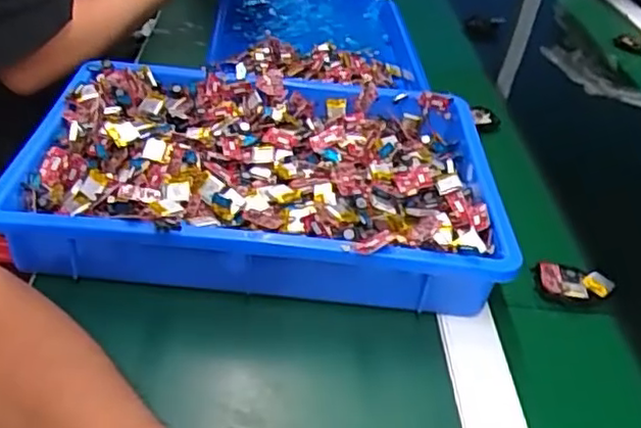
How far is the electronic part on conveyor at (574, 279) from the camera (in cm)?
52.4
